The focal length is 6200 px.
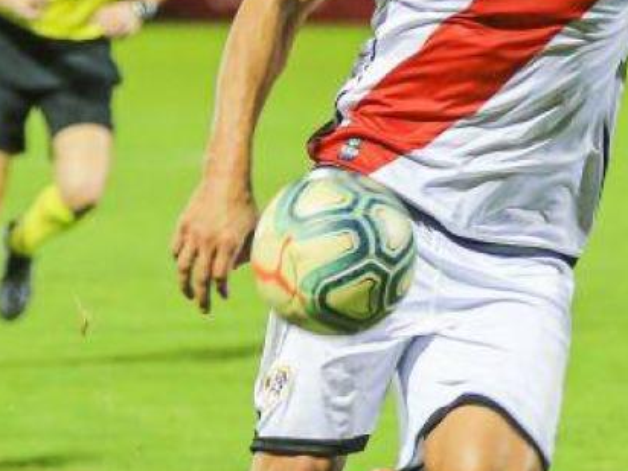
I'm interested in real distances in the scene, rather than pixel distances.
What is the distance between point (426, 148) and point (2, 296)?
12152mm

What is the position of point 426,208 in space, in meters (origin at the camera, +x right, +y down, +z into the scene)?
(0.22, -0.05, 11.96)

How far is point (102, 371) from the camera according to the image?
2219cm

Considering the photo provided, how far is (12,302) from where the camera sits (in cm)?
2410

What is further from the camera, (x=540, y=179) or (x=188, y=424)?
(x=188, y=424)

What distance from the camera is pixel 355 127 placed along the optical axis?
12.2 m

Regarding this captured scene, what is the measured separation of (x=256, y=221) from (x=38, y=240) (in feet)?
39.2

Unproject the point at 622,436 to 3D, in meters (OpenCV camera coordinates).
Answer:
(0.97, 0.63, 19.49)

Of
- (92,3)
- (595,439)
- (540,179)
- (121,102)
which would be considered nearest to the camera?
(540,179)

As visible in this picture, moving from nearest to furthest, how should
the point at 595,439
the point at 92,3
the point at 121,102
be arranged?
the point at 595,439, the point at 92,3, the point at 121,102

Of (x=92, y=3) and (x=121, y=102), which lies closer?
(x=92, y=3)

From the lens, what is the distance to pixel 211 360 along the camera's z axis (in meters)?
22.7

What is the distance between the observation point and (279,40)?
11.5m

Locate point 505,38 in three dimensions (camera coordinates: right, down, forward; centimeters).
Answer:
(37, -38, 1192)

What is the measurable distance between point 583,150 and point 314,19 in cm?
4493

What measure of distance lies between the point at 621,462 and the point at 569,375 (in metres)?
3.23

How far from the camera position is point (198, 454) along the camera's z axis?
62.2 ft

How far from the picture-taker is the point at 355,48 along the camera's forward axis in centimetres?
5088

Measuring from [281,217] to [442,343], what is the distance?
525mm

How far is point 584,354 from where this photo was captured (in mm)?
22744

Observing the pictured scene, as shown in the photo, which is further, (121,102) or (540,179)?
(121,102)

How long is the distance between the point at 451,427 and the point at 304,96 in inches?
1256

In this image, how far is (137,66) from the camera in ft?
157
